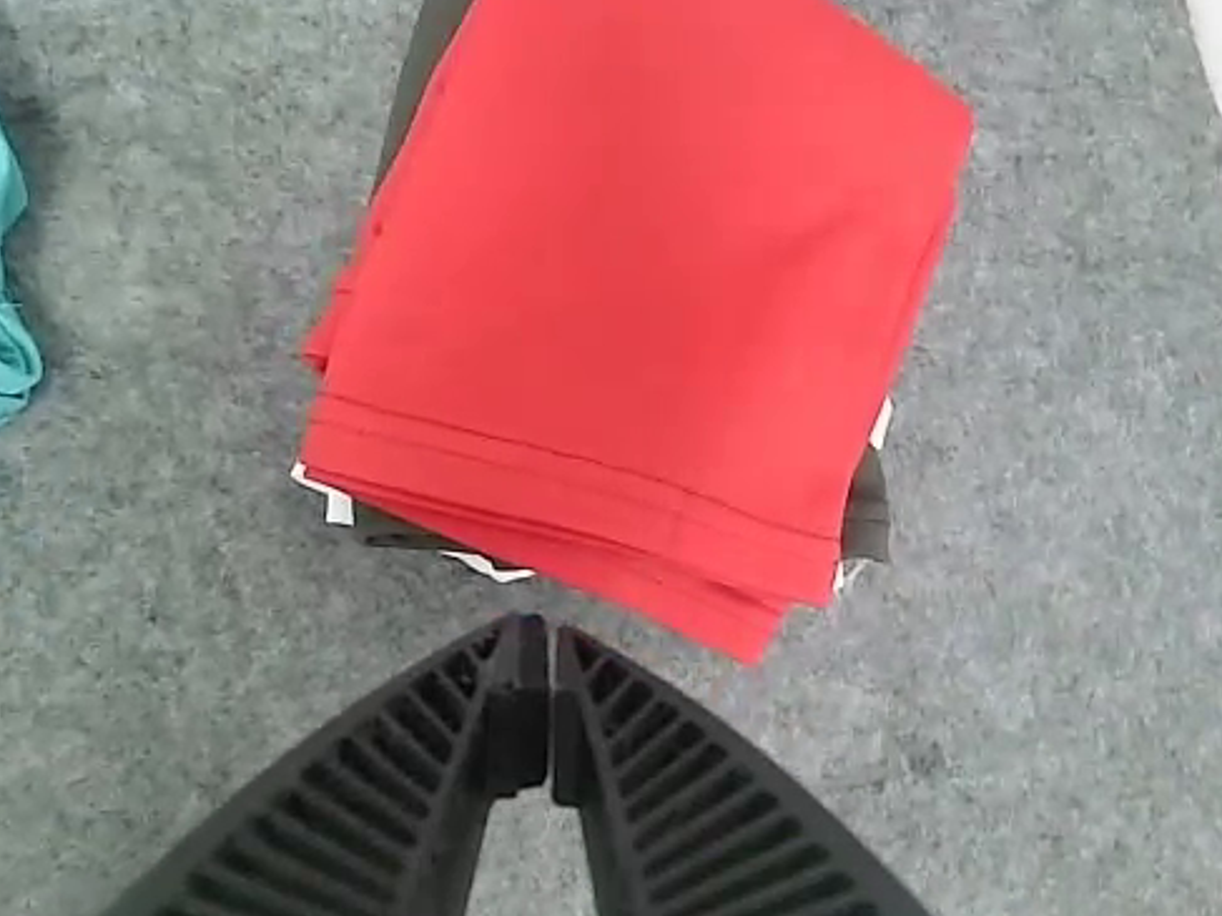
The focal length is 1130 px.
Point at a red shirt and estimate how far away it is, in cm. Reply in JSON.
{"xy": [641, 269], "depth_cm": 28.5}
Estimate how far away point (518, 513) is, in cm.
27.0
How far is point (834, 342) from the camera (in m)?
0.30
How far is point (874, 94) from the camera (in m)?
0.31
